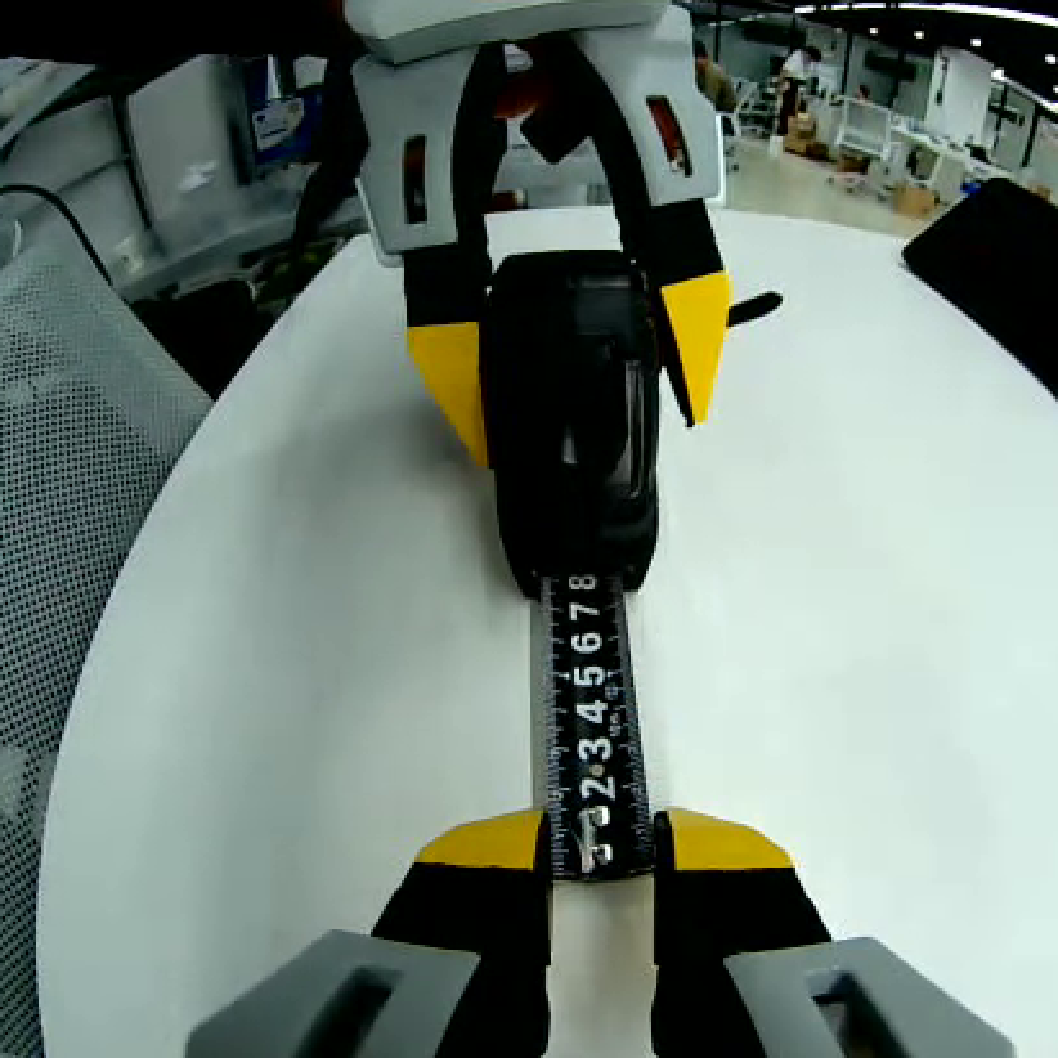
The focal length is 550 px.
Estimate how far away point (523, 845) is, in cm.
8.6
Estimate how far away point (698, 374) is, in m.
0.157
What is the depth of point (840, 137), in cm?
290.5
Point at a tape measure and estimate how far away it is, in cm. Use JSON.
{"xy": [590, 714], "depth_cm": 13.3}
